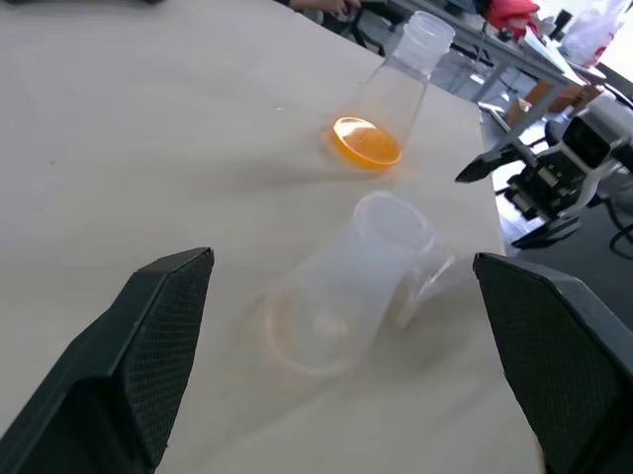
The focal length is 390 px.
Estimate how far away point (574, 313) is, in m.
0.065
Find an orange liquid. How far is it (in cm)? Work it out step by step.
Location: (366, 143)
Edge pixels: (332, 127), (398, 160)
Size in pixels = sqrt((398 - 332)^2 + (160 - 127)^2) = 74 px
Actual size: about 8.9 cm
Distance = focal length * actual size / size in pixels = 390 * 8.9 / 74 = 46.9 cm
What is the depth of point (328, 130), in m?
0.479
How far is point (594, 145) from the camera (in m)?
0.323
